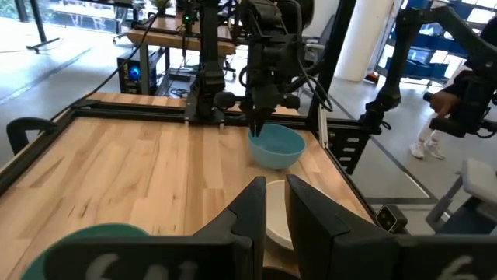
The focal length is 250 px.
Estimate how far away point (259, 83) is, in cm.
52.1
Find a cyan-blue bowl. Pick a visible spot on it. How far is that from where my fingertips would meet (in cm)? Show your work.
Where the fingertips would meet: pixel (274, 186), depth ≈ 11.0 cm
Cyan-blue bowl: pixel (273, 141), depth ≈ 71.3 cm
Forward = object depth − fingertip depth = 71.3 − 11.0 = 60.3 cm
Right of the fingertips ≈ 5.4 cm
Down from the fingertips ≈ -2.4 cm
Distance = √(forward² + right² + down²) = √(60.3² + 5.4² + (-2.4)²) = 60.6 cm
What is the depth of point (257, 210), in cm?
7.2
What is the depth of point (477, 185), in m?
0.822
